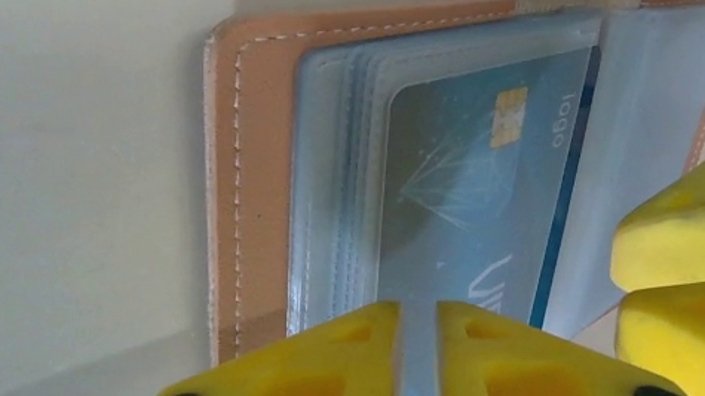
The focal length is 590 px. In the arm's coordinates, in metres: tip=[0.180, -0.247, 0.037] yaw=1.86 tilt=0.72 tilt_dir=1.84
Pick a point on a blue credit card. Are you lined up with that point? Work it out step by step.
Blue credit card: pixel (475, 190)
Spot straight below the gripper: (383, 299)
Offset right in the image: about 0.022 m
Offset up in the image: about 0.013 m
Image right, in the arm's axes = (cos(yaw), sin(yaw)) = (cos(1.86), sin(1.86)) = (-0.285, 0.958)
Image up, in the arm's axes = (-sin(yaw), cos(yaw)) = (-0.958, -0.285)
Move = offset right * image right + offset up * image up = 0.022 * (-0.285, 0.958) + 0.013 * (-0.958, -0.285) = (-0.019, 0.017) m
New position = tip + move = (0.180, -0.247) + (-0.019, 0.017) = (0.161, -0.230) m
Distance to move = sqrt((-0.019)^2 + 0.017^2) = 0.025 m
Lined up (within 0.02 m)? 0.025 >= 0.02, so no
